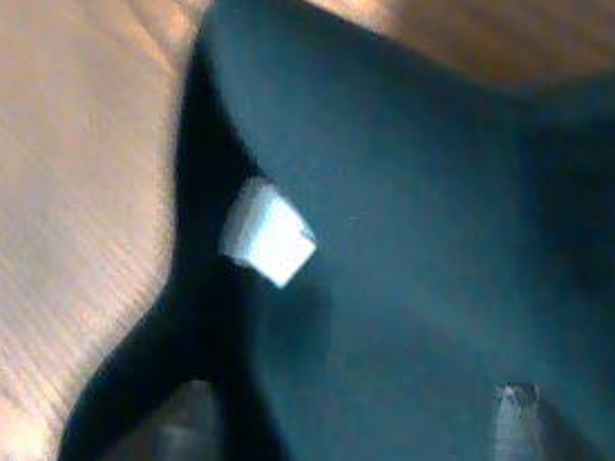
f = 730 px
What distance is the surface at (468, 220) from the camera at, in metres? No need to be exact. 0.15
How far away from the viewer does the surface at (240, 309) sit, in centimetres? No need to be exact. 21
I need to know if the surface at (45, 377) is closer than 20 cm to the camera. no
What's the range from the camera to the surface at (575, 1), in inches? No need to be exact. 7
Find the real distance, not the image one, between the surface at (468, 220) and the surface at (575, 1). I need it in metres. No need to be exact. 0.08
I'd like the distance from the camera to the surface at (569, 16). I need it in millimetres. 187
